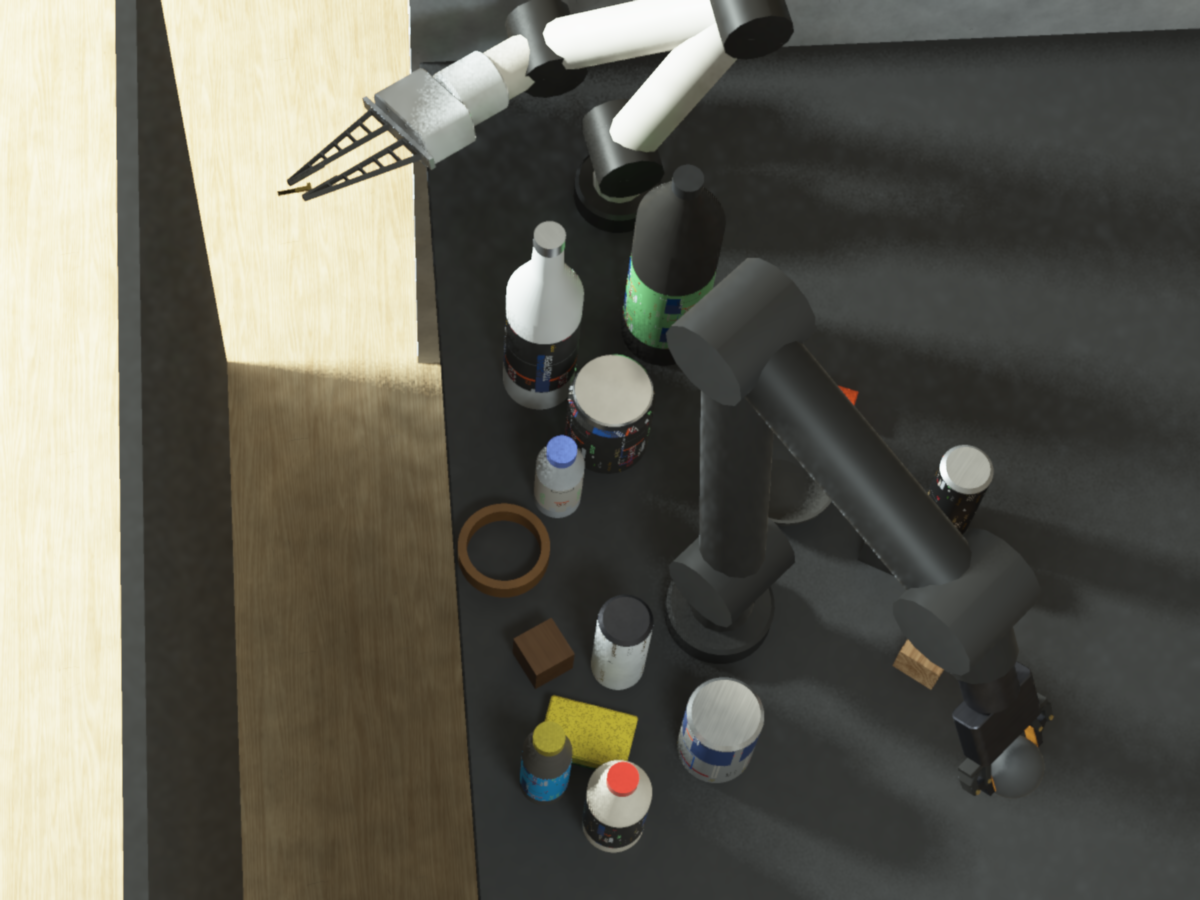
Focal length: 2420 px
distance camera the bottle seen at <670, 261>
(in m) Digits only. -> 2.36
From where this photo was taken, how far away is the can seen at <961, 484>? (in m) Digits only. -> 2.38
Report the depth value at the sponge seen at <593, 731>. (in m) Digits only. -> 2.36
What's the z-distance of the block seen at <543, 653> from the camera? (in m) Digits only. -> 2.38
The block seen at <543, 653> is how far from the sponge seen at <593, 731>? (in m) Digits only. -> 0.09
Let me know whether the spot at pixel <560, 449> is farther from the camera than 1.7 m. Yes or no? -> yes
